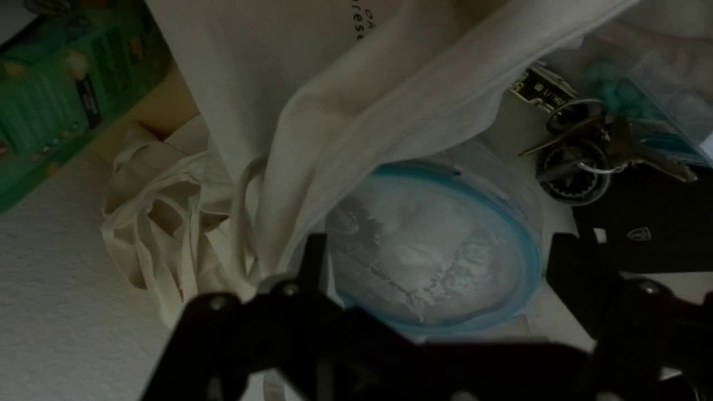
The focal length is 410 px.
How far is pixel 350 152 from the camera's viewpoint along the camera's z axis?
0.14 metres

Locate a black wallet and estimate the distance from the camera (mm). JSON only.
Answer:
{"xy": [669, 222], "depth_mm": 252}

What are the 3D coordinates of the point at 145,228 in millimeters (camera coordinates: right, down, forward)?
(-183, 23, 349)

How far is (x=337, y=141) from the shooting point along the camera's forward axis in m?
0.15

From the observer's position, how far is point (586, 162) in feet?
0.77

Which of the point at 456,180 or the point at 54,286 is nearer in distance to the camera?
the point at 456,180

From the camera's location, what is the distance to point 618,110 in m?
0.22

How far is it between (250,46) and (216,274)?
18.7 centimetres

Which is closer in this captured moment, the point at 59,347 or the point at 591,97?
the point at 591,97

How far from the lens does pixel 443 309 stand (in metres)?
0.29

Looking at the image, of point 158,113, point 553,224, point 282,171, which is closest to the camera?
point 282,171

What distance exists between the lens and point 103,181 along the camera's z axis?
16.19 inches

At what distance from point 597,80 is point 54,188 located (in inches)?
17.76

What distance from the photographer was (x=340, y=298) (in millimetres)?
304

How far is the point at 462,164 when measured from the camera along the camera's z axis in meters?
0.21

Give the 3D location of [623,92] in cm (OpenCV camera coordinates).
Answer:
(13.7, -5.7, 21.3)

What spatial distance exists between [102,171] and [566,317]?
0.46m

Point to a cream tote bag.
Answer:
[334,128]

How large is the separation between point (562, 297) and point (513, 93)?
0.446 ft
